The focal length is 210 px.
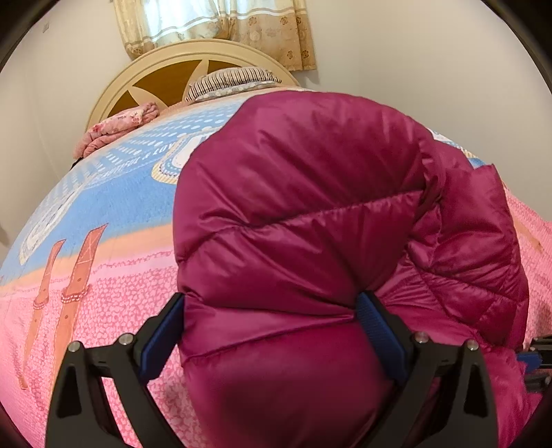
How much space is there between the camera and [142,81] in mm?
1021

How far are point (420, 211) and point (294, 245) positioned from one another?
0.078 metres

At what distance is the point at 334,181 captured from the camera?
0.306 ft

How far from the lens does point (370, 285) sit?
11.0 cm

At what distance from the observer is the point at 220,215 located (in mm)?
100

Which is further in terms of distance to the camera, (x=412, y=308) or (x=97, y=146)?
(x=97, y=146)

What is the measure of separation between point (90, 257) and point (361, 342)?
0.293m

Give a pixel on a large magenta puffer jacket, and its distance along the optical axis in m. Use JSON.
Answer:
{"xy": [303, 193], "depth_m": 0.094}

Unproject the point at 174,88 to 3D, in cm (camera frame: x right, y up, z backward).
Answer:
(-69.2, 105.1, -114.7)

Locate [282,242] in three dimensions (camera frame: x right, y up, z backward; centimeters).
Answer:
(0.6, -0.4, -9.5)

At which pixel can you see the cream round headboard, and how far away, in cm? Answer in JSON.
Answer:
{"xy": [165, 65], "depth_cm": 100.5}

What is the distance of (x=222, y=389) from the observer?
8.0 cm

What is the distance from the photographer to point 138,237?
0.207m

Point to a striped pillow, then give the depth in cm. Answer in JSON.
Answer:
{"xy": [231, 82], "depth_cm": 103.9}

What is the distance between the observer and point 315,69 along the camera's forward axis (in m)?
1.307

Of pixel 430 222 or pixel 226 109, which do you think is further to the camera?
pixel 226 109

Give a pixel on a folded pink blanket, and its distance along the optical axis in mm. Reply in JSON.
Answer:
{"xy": [117, 128], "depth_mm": 820}

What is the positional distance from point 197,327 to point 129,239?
17.3 centimetres

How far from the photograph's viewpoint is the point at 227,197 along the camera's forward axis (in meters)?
0.099

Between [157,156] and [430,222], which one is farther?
[157,156]

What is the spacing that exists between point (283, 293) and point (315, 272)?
1.8 centimetres
